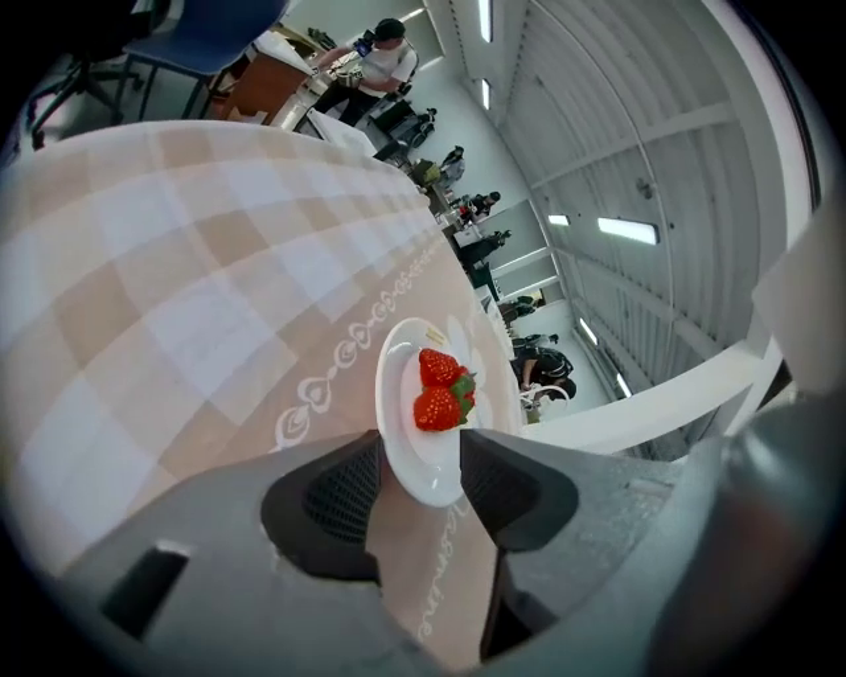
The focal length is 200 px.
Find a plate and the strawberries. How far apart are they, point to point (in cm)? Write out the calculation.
Plate: at (403, 385), depth ~ 14.2 cm
Strawberries: at (439, 390), depth ~ 13.3 cm
Offset across the image ~ 2.5 cm
Depth offset = 14.2 - 13.3 = 0.9 cm
Total distance = sqrt(offset across the image**2 + depth offset**2) = sqrt(2.5**2 + 0.9**2) = 2.7 cm
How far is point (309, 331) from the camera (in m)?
0.100
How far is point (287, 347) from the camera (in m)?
0.087
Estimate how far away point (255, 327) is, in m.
0.076
